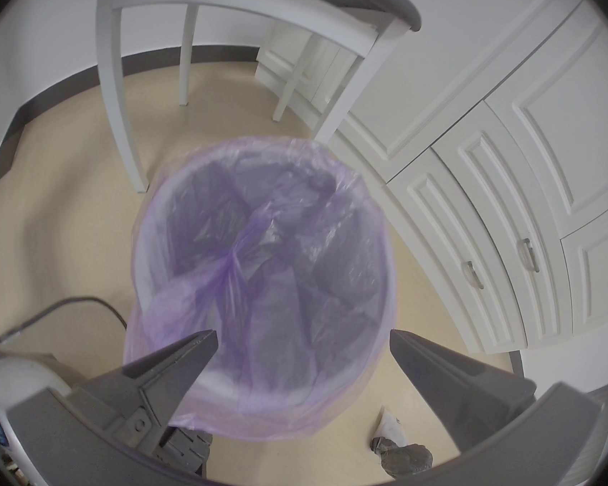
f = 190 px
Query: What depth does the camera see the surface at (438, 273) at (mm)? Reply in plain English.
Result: From the viewpoint of this photo, the surface at (438, 273) is 554 mm away.
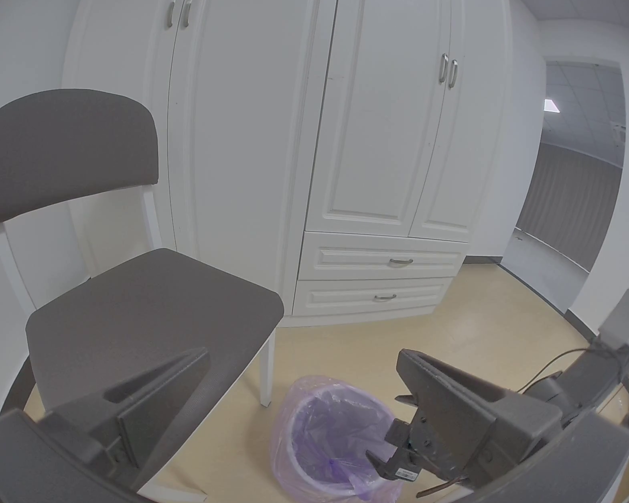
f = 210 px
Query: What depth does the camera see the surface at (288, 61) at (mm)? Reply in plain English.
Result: From the viewpoint of this photo, the surface at (288, 61) is 403 mm away.
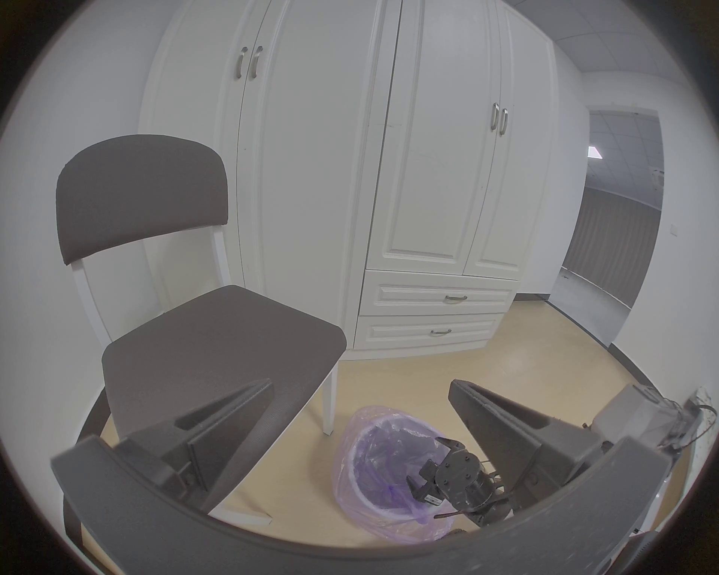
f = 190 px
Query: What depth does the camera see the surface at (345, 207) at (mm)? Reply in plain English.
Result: From the viewpoint of this photo, the surface at (345, 207) is 533 mm away.
